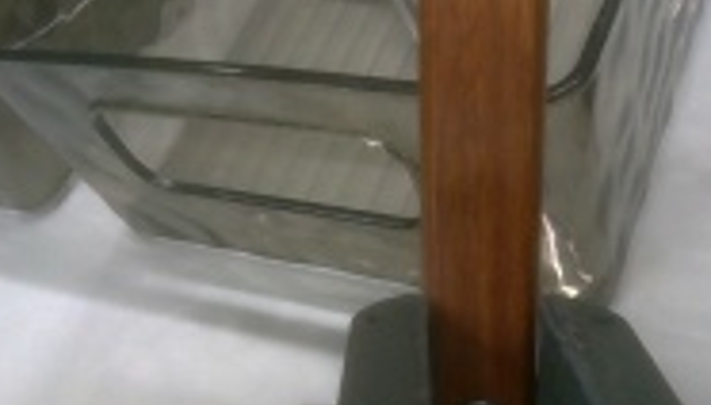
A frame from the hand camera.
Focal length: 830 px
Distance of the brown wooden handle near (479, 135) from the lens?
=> 3.4in or so.
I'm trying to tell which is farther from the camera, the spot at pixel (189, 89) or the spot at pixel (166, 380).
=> The spot at pixel (166, 380) sits farther back.
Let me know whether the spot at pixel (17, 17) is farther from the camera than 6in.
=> Yes
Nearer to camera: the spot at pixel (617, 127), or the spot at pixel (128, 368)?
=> That would be the spot at pixel (617, 127).
